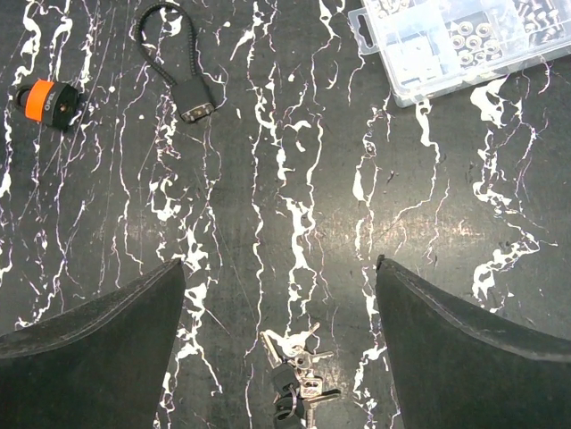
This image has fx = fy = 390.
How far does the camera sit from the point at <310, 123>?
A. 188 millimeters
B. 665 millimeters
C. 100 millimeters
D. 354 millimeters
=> D
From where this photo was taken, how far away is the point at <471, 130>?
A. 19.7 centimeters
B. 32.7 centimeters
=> B
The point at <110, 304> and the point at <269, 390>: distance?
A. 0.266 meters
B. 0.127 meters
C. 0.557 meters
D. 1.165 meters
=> A
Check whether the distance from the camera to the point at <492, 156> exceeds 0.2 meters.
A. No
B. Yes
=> B
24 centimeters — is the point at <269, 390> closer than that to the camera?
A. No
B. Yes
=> A
